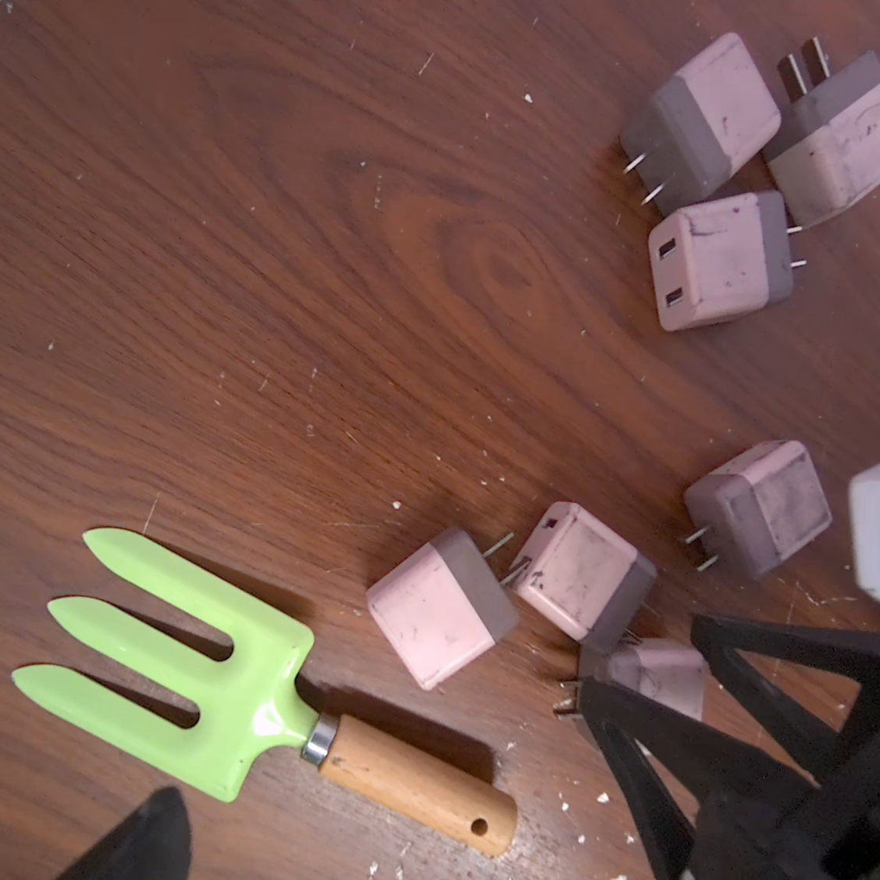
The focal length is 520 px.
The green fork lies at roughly 193 mm from the camera.
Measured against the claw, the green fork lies left.
